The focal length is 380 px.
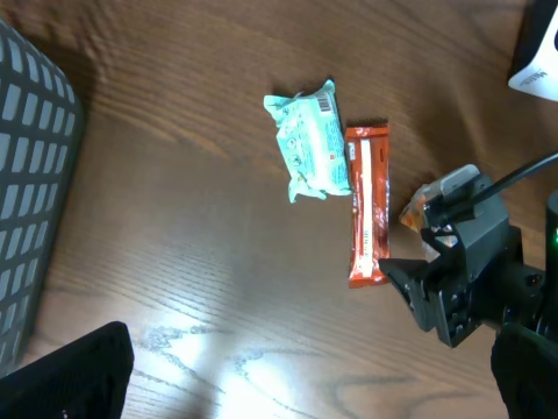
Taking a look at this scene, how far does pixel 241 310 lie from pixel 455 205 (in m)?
0.27

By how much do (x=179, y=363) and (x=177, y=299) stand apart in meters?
0.07

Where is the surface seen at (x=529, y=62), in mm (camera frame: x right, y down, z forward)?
(265, -156, 376)

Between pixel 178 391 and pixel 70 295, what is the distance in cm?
16.0

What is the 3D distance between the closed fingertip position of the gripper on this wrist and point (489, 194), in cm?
22.8

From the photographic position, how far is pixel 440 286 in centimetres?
28.3

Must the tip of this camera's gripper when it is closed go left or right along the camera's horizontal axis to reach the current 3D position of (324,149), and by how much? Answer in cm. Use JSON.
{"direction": "right", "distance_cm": 4.1}

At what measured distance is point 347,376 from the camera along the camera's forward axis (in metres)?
0.44

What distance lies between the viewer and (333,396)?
17.36 inches

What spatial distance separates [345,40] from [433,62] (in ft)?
0.34

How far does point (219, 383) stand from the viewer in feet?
1.43

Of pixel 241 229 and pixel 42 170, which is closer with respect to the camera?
pixel 42 170

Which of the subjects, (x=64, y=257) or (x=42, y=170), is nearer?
(x=42, y=170)

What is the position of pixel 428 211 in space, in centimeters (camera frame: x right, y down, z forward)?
(11.6, 0.1, 28.4)

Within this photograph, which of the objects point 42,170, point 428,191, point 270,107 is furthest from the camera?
point 270,107

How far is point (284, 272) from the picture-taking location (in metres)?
0.43

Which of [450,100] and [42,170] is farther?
[450,100]

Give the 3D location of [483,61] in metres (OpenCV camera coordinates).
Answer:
(0.241, -0.175, 0.425)

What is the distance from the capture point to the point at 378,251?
414 mm

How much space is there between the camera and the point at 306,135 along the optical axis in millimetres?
386

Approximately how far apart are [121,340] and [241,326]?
0.35 metres

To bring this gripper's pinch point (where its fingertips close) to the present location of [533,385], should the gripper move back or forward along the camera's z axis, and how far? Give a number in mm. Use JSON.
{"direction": "back", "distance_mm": 21}

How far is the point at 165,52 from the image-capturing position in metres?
0.42

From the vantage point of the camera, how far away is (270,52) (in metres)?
0.42

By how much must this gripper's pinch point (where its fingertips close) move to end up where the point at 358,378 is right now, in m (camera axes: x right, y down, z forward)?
(0.088, 0.167, 0.345)

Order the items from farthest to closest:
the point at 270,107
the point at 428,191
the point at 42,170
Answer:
the point at 270,107, the point at 42,170, the point at 428,191

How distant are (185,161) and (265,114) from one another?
102mm
